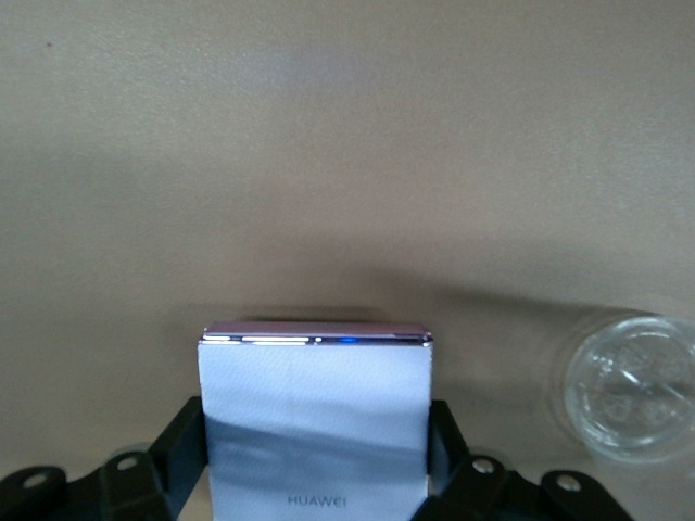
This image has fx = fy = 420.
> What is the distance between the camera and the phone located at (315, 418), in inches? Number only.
5.4
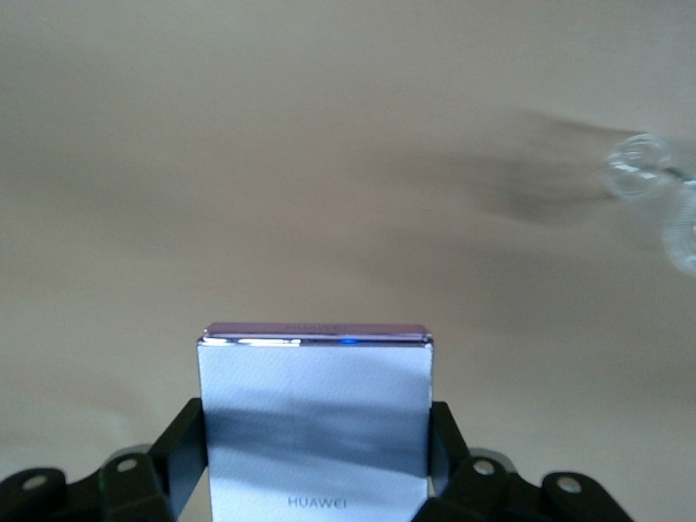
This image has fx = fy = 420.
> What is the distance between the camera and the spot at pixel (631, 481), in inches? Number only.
23.3
